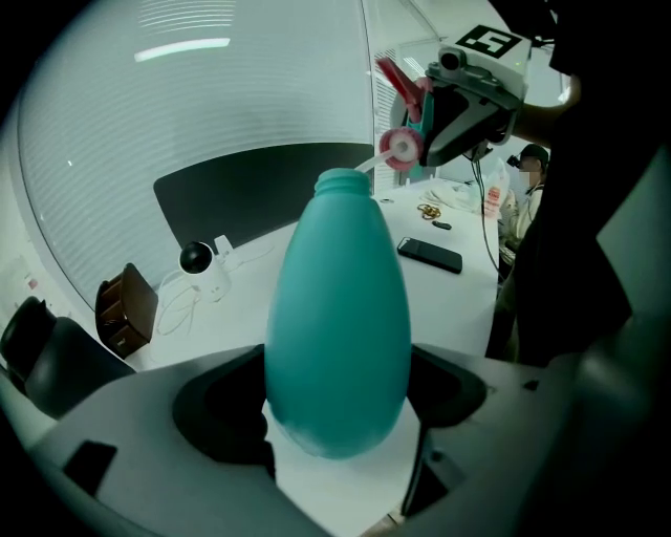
If I'm looking through this camera, how far away is point column 341, row 249?

5.5 cm

If I'm looking through this camera, how far away is point column 195, row 220?

31.6 cm

If I'm looking through this camera, how far away is point column 233, row 213?

38.1 cm

If I'm looking through this camera, how far away is point column 342, row 336?

5.0 cm

If I'm looking through this camera, how far away is point column 232, row 264?

36.7 cm

If I'm looking through this camera, how far away is point column 280, row 216?

49.4 cm

